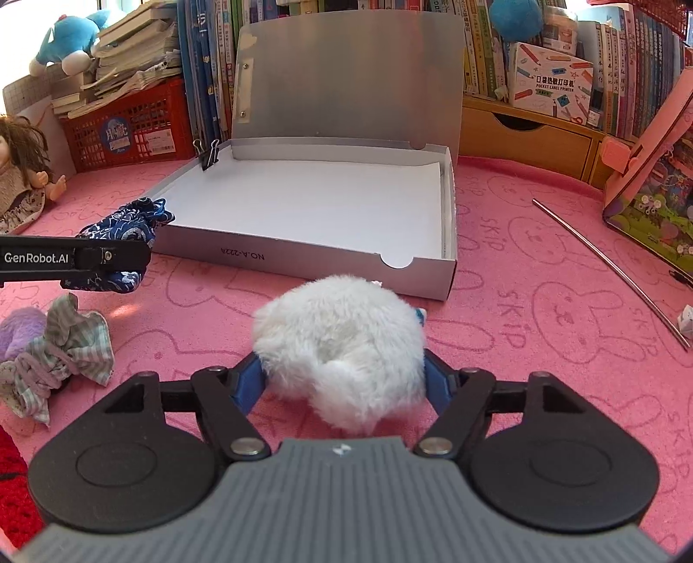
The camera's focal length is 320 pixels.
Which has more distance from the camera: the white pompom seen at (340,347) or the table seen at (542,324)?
The table.
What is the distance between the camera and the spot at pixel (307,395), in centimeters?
~12.0 cm.
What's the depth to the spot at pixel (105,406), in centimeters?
~6.3 cm.
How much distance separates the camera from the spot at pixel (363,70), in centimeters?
~35.2 cm.
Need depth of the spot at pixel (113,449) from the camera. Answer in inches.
~1.8 in.
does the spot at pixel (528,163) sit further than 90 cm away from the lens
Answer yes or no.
No.
